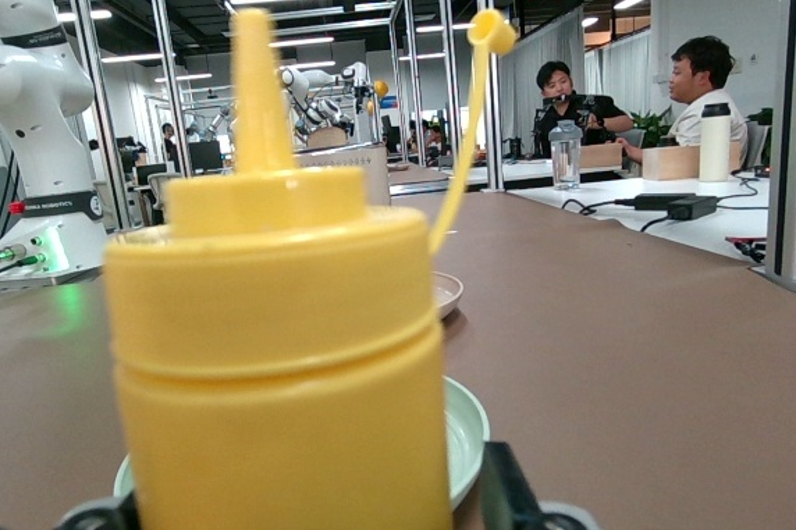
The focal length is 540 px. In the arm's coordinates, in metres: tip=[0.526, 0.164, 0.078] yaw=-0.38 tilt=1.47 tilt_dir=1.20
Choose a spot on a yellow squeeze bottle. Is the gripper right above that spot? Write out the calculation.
Yellow squeeze bottle: pixel (281, 344)
Spot straight below the gripper: below the image
Error right in the image ≈ 0.001 m
Error up in the image ≈ -0.066 m (measured in the arm's xy plane; from this camera angle, the point appears above the landing spot)
Image right, in the arm's axes = (cos(yaw), sin(yaw)) = (cos(-0.38), sin(-0.38)) = (0.929, -0.371)
Image up, in the arm's axes = (-sin(yaw), cos(yaw)) = (0.371, 0.929)
Move = error right · image right + error up · image up = 0.001 · (0.929, -0.371) + (-0.066) · (0.371, 0.929) = (-0.024, -0.062) m
New position = tip + move = (0.526, 0.164) + (-0.024, -0.062) = (0.502, 0.102) m
Length of the move = √((-0.024)² + (-0.062)²) = 0.066 m
Lined up (within 0.02 m)? 0.066 ≥ 0.02, so no
